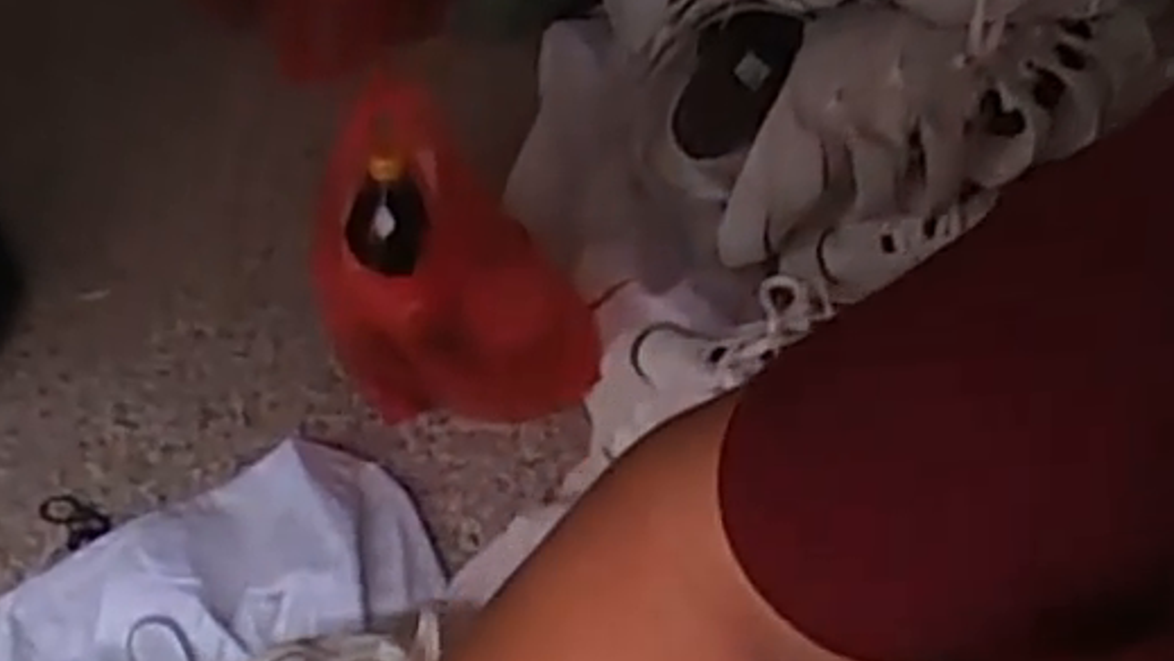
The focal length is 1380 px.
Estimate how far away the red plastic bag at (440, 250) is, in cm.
100.1
